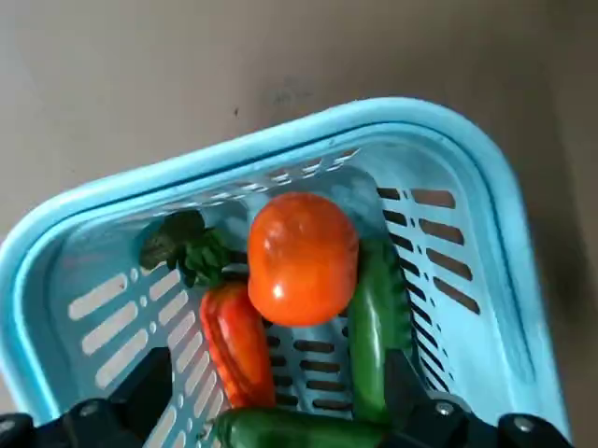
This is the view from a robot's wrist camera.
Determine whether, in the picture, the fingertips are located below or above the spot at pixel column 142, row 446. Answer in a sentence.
In the picture, the fingertips are above the spot at pixel column 142, row 446.

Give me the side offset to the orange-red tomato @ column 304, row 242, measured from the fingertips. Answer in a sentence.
For the fingers to line up with the orange-red tomato @ column 304, row 242, the hand should shift 1.1 cm to the right.

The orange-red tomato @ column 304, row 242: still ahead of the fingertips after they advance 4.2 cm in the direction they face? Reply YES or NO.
YES

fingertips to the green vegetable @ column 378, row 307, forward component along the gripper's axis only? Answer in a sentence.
The axial distance from the jaws to the green vegetable @ column 378, row 307 is 9.3 cm.

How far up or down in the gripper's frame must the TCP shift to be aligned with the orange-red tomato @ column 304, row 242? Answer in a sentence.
The up/down move of the end effector in its own frame that lines it up with the orange-red tomato @ column 304, row 242 is 3.9 cm up.

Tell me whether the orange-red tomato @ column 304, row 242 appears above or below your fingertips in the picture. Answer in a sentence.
In the picture, the orange-red tomato @ column 304, row 242 is above the fingertips.

